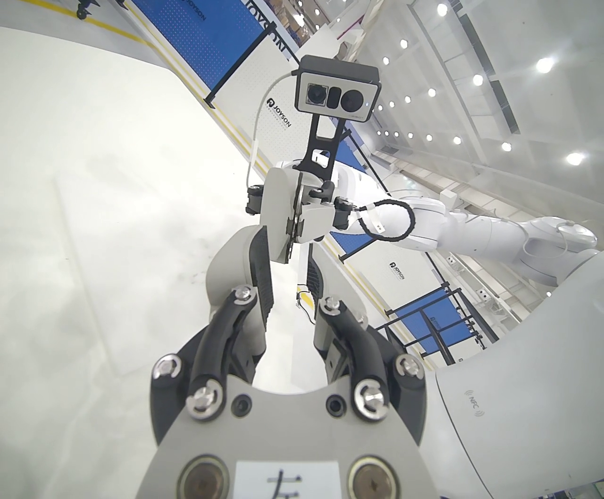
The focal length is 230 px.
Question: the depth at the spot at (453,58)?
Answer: 3.95 m

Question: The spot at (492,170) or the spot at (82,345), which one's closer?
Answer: The spot at (82,345)

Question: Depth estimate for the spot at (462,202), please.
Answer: 5.43 m

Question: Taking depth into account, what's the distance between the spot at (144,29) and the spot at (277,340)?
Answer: 3.64 m

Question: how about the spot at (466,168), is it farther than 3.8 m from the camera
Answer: Yes

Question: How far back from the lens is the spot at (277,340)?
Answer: 0.36 m

